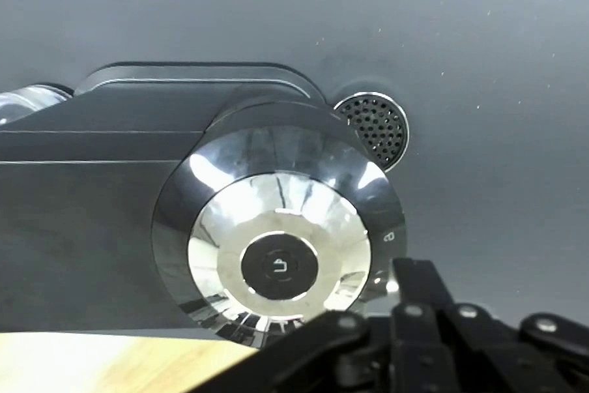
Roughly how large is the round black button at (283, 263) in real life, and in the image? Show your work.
Real size ≈ 3.9 cm
Edge pixels: (247, 282), (311, 250)
Size in the image = sqrt((311 - 247)^2 + (282 - 250)^2) = 72 px
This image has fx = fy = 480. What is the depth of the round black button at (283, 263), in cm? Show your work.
Distance = focal length * real size / size in the image = 480 * 3.9 / 72 = 26.0 cm
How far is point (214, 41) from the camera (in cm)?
48.6
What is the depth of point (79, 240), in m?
0.255
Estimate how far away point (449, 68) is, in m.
0.509
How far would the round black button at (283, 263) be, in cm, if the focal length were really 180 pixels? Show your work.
Distance = focal length * real size / size in the image = 180 * 3.9 / 72 = 9.8 cm
